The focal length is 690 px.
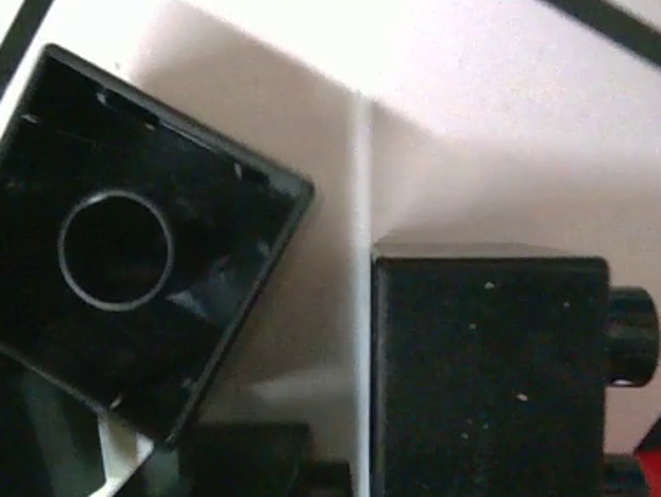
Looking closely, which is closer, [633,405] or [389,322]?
[389,322]

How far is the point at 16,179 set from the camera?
7.5 centimetres

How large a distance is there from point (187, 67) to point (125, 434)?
51 millimetres

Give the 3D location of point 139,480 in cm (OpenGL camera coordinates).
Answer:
(-2.1, -2.5, -7.2)

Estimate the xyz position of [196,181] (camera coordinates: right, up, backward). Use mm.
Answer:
(-17, 8, -86)

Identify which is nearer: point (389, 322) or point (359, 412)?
point (389, 322)

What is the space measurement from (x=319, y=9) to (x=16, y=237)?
1.86 inches

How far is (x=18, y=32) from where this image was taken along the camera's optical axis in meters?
0.092

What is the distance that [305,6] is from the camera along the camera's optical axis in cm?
9.0

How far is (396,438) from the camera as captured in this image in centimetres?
6.1

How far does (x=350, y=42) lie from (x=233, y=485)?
56 mm

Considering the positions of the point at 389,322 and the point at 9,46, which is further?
the point at 9,46

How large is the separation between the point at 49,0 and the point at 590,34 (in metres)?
0.070

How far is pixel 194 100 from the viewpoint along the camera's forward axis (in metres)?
0.091

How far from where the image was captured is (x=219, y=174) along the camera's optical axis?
0.286 ft

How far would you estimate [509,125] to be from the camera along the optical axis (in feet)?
0.294

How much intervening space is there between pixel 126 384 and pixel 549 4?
0.225 ft

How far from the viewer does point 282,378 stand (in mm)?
92

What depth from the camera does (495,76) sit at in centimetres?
9.0

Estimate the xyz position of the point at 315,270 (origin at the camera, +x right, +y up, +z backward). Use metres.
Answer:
(-0.002, -0.003, -0.092)

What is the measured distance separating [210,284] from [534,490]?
0.148 ft
